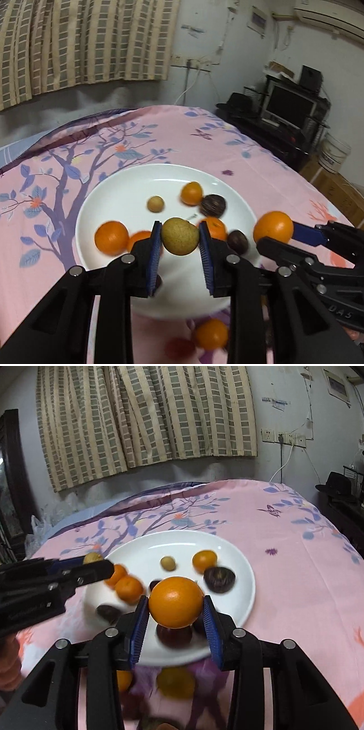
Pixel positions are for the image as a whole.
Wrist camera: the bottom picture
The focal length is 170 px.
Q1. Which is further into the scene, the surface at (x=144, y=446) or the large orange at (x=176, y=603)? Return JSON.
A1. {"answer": "surface at (x=144, y=446)"}

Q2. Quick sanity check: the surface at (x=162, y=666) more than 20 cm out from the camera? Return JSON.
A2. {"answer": false}

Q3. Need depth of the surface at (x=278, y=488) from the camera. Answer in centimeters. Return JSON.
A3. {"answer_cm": 54.2}

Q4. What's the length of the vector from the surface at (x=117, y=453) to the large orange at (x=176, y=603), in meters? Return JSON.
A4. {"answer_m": 0.950}

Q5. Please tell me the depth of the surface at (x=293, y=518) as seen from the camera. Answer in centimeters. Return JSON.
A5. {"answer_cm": 37.9}

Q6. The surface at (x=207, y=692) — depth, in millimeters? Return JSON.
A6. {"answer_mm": 131}

